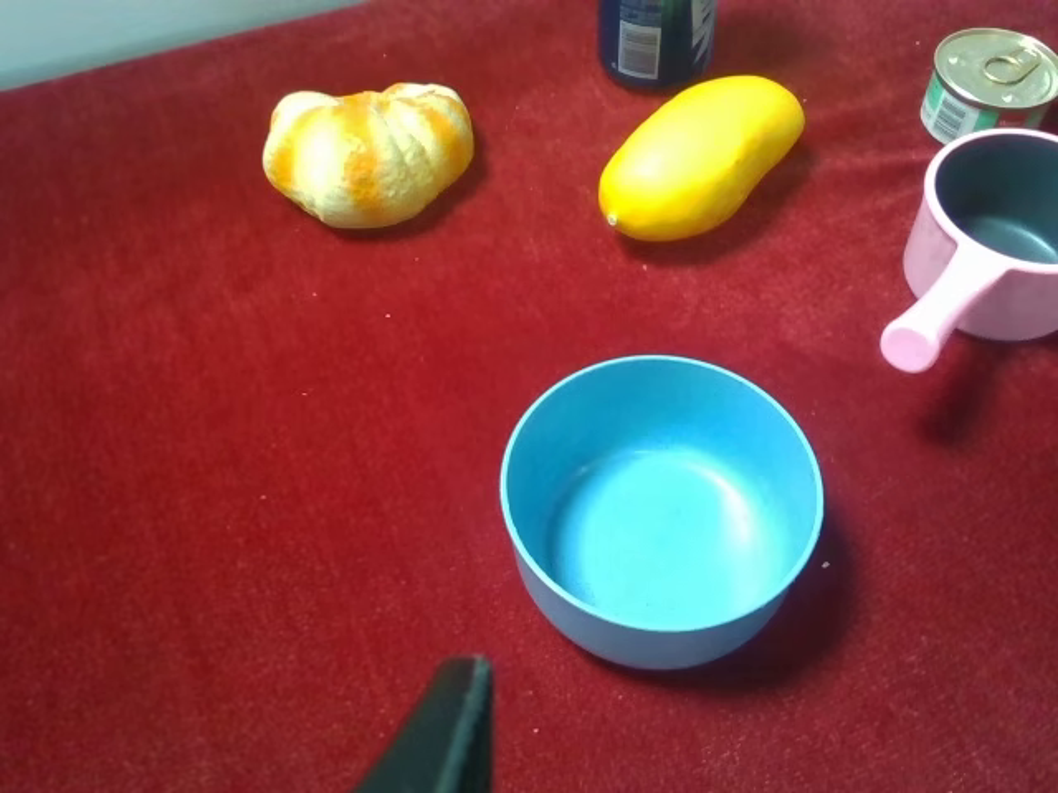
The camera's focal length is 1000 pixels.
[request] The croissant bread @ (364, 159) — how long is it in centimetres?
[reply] roughly 10.4 centimeters
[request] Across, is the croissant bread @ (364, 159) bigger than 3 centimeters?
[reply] yes
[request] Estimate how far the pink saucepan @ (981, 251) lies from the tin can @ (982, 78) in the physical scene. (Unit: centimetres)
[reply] roughly 15.0 centimeters
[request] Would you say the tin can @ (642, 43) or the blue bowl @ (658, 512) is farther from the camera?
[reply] the tin can
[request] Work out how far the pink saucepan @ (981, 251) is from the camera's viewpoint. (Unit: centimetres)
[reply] roughly 41.0 centimeters
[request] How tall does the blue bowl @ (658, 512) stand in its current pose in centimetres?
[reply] roughly 5.5 centimeters
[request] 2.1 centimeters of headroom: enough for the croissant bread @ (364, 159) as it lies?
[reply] no
